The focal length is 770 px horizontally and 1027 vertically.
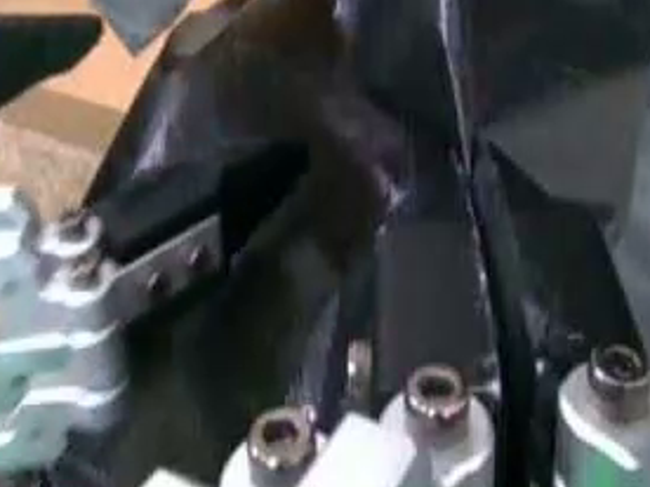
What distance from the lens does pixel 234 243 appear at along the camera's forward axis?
0.572 feet

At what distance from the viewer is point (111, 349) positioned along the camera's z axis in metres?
0.15

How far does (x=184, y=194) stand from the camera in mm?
167

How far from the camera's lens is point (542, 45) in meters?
0.14

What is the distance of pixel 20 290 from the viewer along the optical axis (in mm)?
148

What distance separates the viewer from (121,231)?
0.16 m

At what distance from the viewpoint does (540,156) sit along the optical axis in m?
0.13

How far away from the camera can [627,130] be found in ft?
0.46

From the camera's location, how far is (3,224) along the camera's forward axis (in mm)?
143
